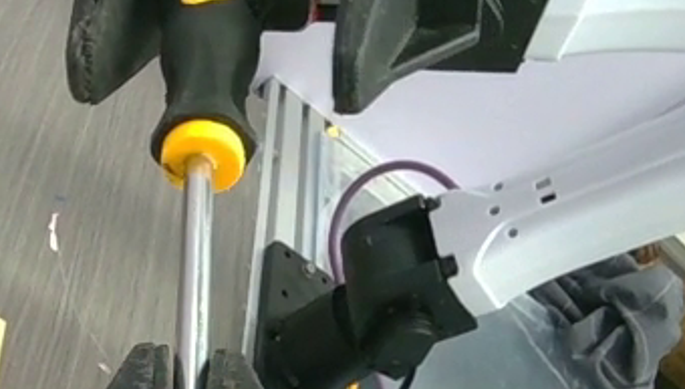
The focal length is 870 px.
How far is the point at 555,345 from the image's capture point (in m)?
0.970

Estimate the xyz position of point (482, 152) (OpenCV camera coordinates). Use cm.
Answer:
(13.1, -4.0, 88.8)

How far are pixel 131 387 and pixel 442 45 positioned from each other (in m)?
0.141

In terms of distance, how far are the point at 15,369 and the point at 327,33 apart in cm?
46.6

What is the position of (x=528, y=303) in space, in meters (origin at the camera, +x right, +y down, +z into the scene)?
(0.195, 0.118, 0.975)

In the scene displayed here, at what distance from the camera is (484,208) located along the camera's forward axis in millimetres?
519

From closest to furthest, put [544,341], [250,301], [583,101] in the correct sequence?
1. [250,301]
2. [583,101]
3. [544,341]

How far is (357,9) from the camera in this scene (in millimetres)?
178

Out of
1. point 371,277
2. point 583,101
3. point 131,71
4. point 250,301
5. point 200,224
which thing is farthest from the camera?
point 583,101

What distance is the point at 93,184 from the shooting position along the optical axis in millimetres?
558

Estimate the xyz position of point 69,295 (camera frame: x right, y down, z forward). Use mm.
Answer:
(-159, 58, 488)

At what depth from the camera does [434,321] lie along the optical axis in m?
0.524

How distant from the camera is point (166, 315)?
54.1 centimetres

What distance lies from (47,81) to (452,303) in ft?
1.001

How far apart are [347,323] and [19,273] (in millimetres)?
209

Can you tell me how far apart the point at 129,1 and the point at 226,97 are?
48mm

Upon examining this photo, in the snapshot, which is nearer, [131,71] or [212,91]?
[212,91]

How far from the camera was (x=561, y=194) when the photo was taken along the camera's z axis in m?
0.504

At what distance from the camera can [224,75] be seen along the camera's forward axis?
0.177 m

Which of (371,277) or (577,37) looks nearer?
(577,37)

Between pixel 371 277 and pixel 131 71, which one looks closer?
pixel 131 71

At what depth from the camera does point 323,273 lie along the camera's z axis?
690 mm

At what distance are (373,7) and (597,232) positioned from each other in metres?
0.349
